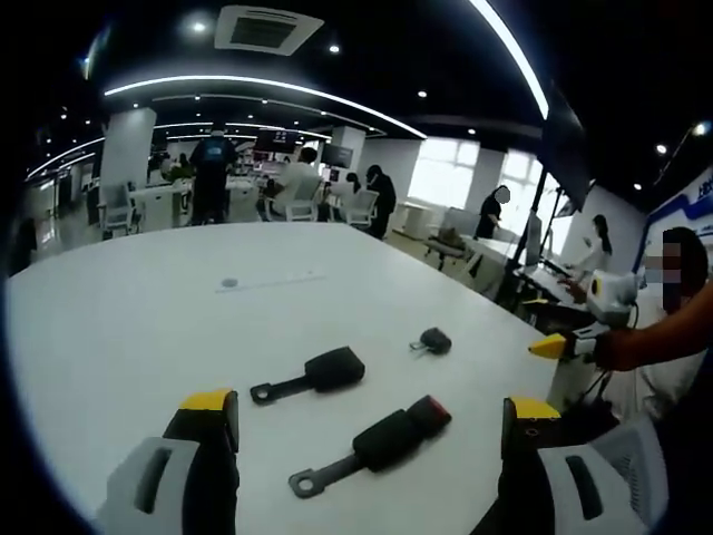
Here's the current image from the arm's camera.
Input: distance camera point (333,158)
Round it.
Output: 472 centimeters.
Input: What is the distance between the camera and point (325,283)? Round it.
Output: 57 centimeters.
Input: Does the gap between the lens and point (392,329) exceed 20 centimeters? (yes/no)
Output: Yes.
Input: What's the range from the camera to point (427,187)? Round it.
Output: 509 centimeters.
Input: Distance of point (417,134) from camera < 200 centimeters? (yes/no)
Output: No.
